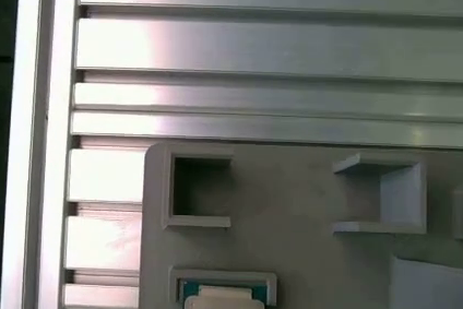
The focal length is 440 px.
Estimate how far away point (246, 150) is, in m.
0.25
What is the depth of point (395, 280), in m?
0.24
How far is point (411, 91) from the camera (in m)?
0.26
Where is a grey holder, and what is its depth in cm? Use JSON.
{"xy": [400, 175], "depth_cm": 22.2}
